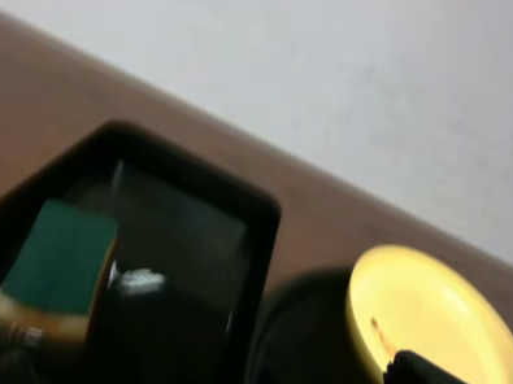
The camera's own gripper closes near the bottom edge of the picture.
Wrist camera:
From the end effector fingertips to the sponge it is 18.3 cm.
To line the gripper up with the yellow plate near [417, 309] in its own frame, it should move 20.0 cm to the right and 18.2 cm down.
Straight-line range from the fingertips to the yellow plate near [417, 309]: 37.4 cm.
